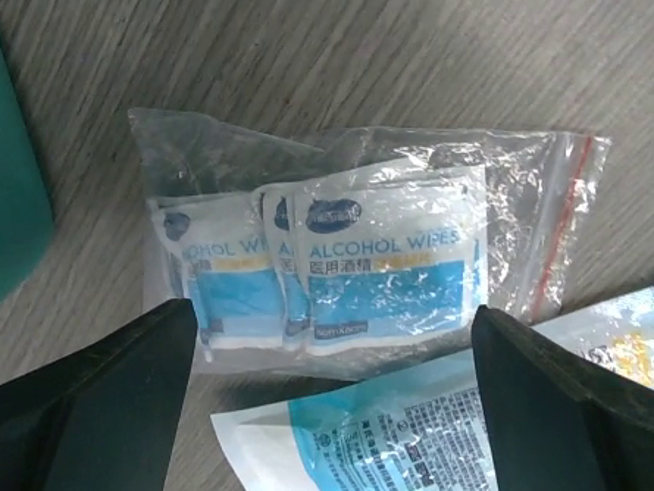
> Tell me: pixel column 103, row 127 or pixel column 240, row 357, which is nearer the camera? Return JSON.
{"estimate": "pixel column 103, row 127"}
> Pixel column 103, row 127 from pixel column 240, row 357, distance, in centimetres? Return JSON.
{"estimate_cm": 8.3}
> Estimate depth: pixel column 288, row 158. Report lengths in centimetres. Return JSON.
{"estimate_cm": 15.9}
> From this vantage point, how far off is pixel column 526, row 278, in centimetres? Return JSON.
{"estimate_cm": 16.8}
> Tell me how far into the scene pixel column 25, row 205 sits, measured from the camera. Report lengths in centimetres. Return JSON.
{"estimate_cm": 15.5}
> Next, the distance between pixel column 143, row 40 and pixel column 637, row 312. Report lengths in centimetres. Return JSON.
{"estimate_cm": 15.5}
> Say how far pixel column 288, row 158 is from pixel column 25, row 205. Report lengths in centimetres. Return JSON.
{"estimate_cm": 7.2}
